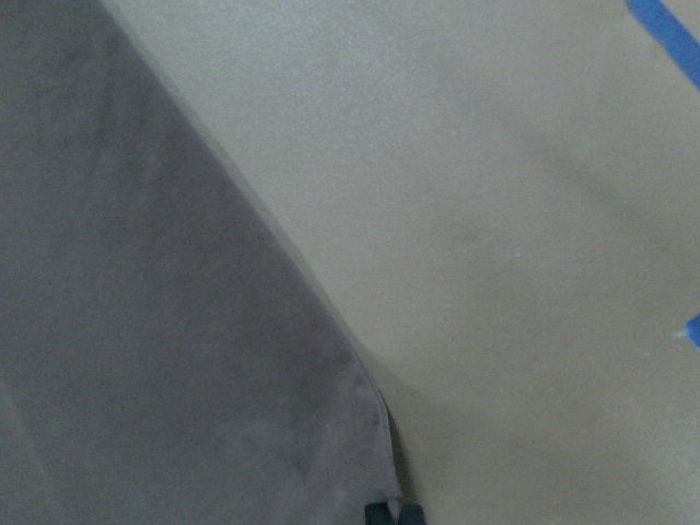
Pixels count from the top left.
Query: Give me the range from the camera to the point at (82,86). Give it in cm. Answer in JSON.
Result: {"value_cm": 21.3}
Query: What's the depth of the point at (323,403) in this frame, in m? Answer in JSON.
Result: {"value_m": 0.189}
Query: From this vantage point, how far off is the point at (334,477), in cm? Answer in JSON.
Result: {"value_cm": 18.3}
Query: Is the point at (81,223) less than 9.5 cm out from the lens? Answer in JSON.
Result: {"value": false}
